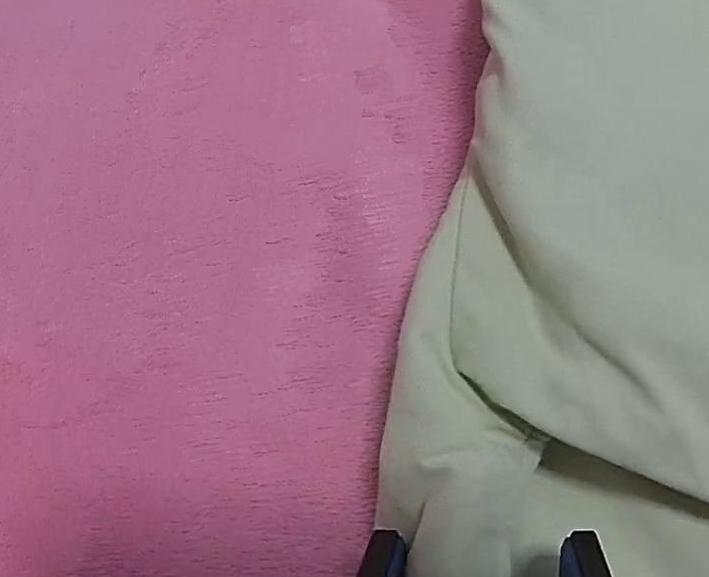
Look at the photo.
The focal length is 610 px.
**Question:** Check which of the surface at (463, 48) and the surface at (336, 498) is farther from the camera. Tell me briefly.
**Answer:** Looks like the surface at (463, 48).

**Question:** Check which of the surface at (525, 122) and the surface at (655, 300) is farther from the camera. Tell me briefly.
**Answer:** Looks like the surface at (525, 122).

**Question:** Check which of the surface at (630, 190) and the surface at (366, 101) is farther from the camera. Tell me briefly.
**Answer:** Looks like the surface at (366, 101).

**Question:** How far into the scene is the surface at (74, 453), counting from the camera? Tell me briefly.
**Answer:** I'd estimate 14.4 centimetres.

